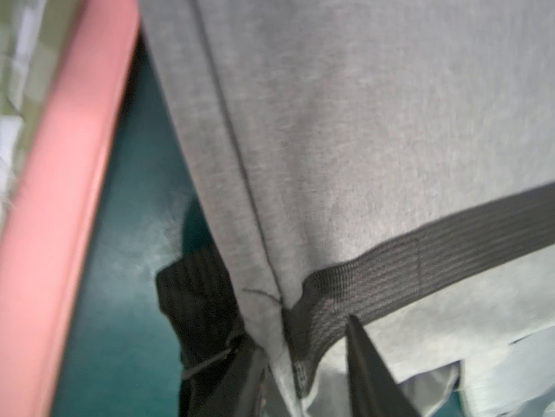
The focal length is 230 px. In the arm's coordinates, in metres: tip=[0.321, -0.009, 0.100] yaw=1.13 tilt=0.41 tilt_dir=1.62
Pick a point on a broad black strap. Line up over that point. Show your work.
Broad black strap: at (508, 228)
Spot straight below the gripper: (302, 322)
Gap right in the image: about 0.117 m
Gap up in the image: about 0.028 m
Image right, in the arm's axes = (cos(yaw), sin(yaw)) = (cos(1.13), sin(1.13)) = (0.427, 0.904)
Image up, in the arm's axes = (-sin(yaw), cos(yaw)) = (-0.904, 0.427)
Move = gap right * image right + gap up * image up = 0.117 * (0.427, 0.904) + 0.028 * (-0.904, 0.427) = (0.025, 0.118) m
Goal = tip + move = (0.321, -0.009) + (0.025, 0.118) = (0.346, 0.109) m
Distance to move = sqrt(0.025^2 + 0.118^2) = 0.121 m
Lined up already (within 0.02 m)? 0.121 >= 0.02, so no
